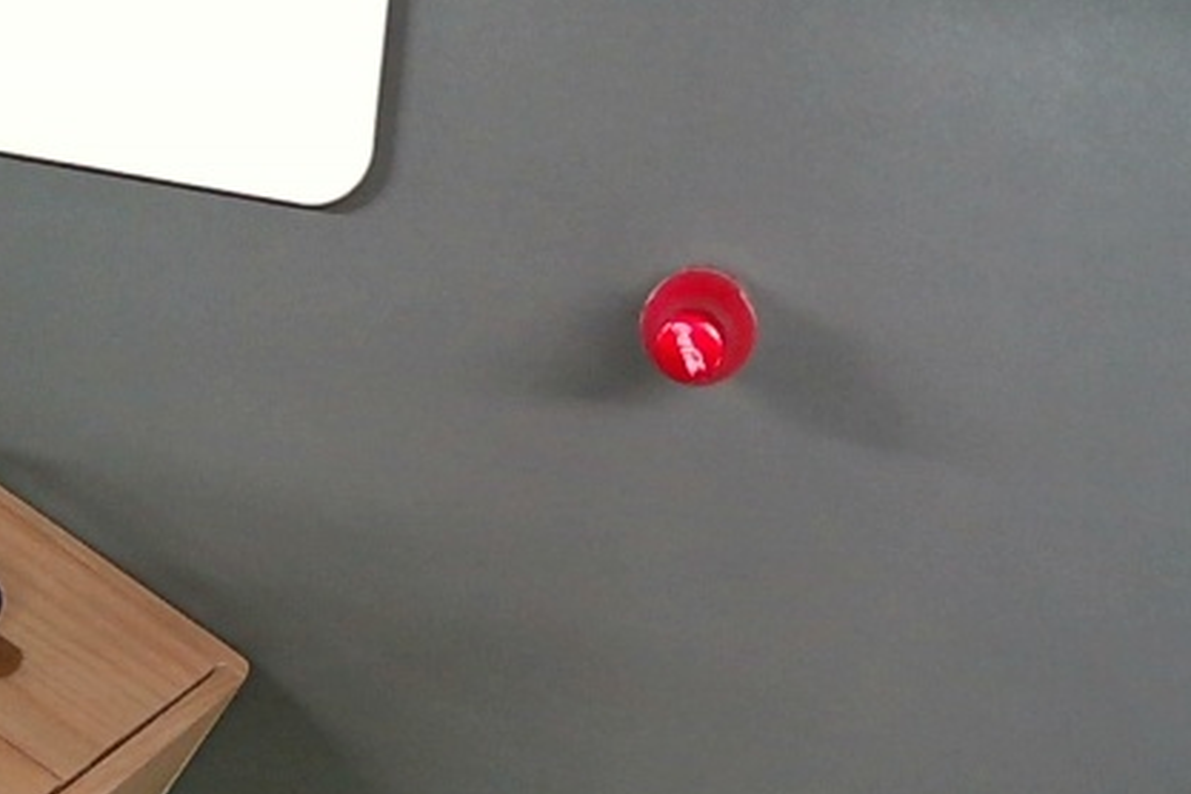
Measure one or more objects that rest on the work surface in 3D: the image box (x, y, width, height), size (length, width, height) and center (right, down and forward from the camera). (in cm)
red bottle: [640, 266, 117, 120], [4.8, 4.4, 14.8], [5.2, -4.0, 53.6] cm

